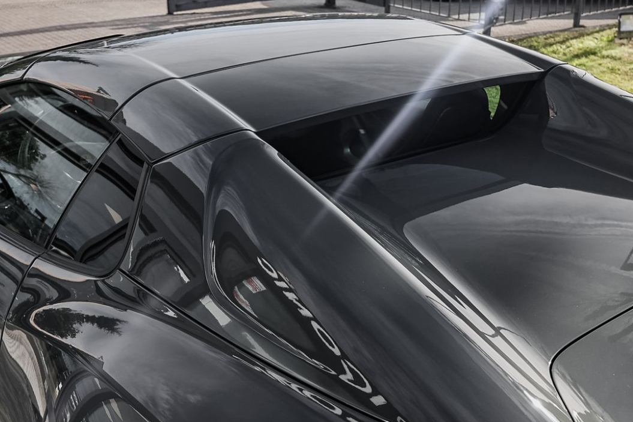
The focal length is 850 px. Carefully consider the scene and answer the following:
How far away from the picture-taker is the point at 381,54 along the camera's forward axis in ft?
8.54

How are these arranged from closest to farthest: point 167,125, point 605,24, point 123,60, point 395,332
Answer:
point 395,332
point 167,125
point 123,60
point 605,24

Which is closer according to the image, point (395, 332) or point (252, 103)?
point (395, 332)

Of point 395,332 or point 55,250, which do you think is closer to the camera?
point 395,332

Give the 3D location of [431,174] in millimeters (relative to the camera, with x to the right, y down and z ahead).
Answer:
(310, -100, 2326)

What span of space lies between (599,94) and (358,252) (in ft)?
4.41

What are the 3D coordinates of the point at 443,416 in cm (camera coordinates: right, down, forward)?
(22, 35, 149)

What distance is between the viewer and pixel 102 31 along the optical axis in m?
10.5

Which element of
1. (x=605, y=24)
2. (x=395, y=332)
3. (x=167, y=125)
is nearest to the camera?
(x=395, y=332)

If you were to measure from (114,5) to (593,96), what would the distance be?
10998 mm

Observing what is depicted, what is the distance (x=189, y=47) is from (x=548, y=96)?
1126mm

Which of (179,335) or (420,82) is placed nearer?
(179,335)

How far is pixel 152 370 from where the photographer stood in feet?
5.81

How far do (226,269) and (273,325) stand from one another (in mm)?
170

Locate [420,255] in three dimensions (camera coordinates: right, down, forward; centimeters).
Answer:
(24, 10, 196)

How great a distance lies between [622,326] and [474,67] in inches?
41.7

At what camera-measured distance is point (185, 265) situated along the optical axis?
6.06ft

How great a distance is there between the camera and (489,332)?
1684 mm

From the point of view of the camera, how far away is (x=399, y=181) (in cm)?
226

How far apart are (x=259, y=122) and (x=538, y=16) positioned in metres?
9.61

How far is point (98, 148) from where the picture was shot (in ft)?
7.38

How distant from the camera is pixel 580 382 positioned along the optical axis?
5.39 ft

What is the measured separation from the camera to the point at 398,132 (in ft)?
7.77
